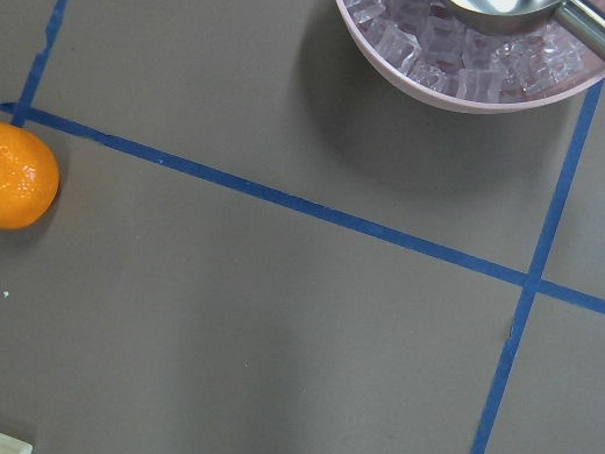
### Is the surface at x=63, y=253 less than 0.2 metres from the camera?
No

### Give me the range from the camera to the surface at x=528, y=212. (Unit: meters)
0.389 metres

### More than 1 metre between the camera and the surface at x=35, y=378?
No

### The surface at x=481, y=385 is how far from the camera, in meters?
0.385 metres

